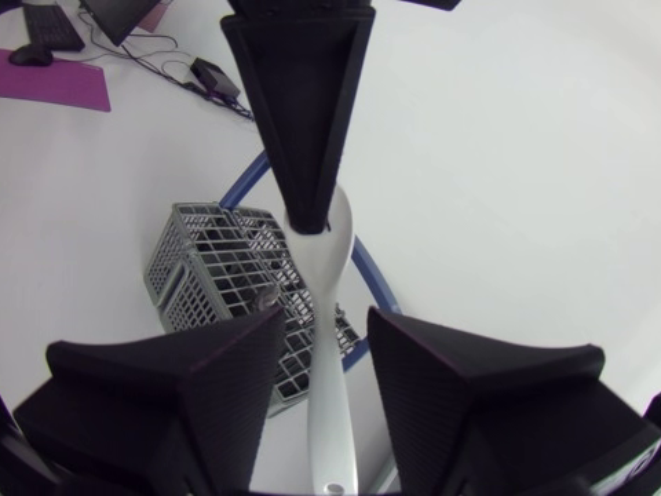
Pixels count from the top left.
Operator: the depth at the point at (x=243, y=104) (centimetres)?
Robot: Looking through the camera, the point at (x=243, y=104) is about 103.0 centimetres away.
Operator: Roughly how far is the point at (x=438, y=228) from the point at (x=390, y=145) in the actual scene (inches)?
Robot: The vector from the point at (x=438, y=228) to the point at (x=390, y=145) has a length of 10.0 inches.
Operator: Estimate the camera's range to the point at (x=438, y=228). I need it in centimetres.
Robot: From where the picture was taken, the point at (x=438, y=228) is about 74.3 centimetres away.
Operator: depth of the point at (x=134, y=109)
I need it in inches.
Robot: Relative to the camera, the point at (x=134, y=109) sits at a depth of 21.7 inches.
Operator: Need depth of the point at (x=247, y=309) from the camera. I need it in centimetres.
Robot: From the lens, the point at (x=247, y=309) is about 26.1 centimetres away.
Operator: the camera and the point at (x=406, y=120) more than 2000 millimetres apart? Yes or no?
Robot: No
